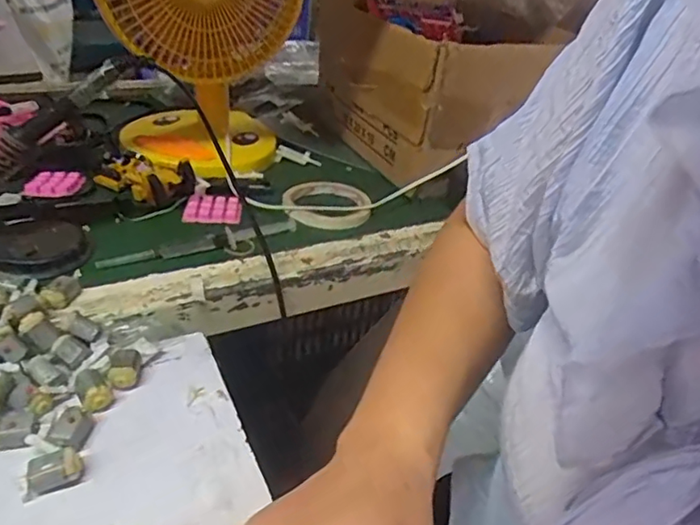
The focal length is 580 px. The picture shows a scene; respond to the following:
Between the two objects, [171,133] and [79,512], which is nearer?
[79,512]

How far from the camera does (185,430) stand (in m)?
0.392

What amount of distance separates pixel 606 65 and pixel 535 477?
177 millimetres

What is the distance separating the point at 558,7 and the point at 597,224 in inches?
35.80

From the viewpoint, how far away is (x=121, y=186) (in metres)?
0.640

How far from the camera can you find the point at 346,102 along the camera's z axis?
835 mm

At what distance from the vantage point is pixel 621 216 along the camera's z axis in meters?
0.237

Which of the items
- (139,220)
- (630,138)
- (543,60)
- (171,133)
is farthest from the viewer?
(171,133)

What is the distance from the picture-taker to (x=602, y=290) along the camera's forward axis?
0.238 meters

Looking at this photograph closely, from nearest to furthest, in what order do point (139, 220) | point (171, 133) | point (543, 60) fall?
point (139, 220) < point (543, 60) < point (171, 133)

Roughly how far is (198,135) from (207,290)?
323 millimetres

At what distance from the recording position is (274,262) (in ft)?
1.775

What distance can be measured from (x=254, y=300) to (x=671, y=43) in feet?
1.243

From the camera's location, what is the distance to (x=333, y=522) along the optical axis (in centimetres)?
23.4

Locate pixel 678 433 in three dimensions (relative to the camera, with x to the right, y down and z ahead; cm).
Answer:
(11.3, 5.9, 19.9)

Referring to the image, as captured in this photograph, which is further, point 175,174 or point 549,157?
point 175,174

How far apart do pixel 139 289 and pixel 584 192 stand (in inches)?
14.64

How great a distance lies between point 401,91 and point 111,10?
1.151 ft

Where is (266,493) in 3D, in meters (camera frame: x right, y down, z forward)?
(-0.052, 0.142, 0.358)

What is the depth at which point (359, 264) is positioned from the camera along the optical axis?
0.560m

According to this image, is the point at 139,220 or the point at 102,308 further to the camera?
the point at 139,220

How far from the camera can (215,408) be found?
40.9cm

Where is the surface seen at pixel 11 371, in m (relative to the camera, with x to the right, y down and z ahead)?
(-0.227, 0.073, 0.390)
